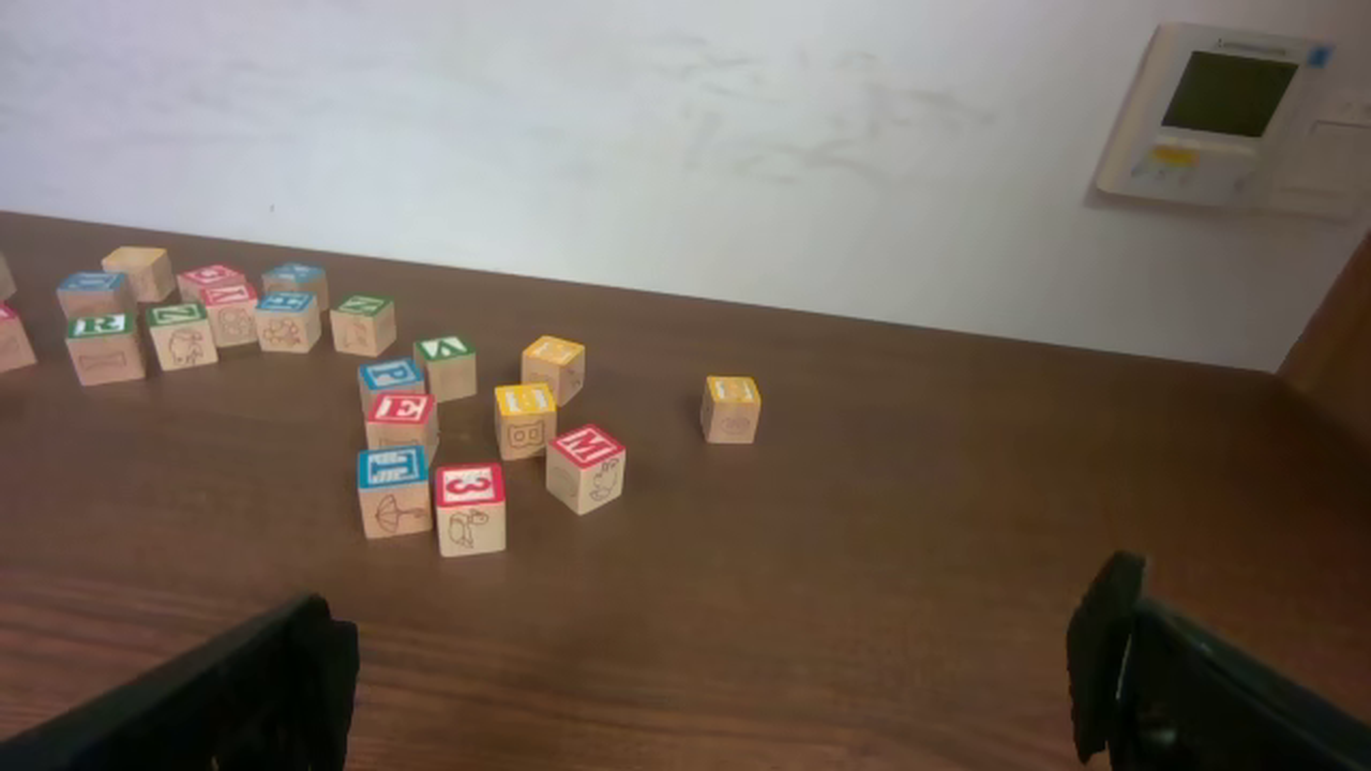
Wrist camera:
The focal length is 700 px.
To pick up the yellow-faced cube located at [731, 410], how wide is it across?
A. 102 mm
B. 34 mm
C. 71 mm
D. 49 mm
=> B. 34 mm
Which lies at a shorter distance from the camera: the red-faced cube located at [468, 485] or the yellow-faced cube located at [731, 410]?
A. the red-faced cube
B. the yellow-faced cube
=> A. the red-faced cube
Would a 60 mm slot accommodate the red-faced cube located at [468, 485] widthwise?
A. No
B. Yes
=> B. Yes
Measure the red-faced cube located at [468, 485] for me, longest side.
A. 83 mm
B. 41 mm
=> B. 41 mm
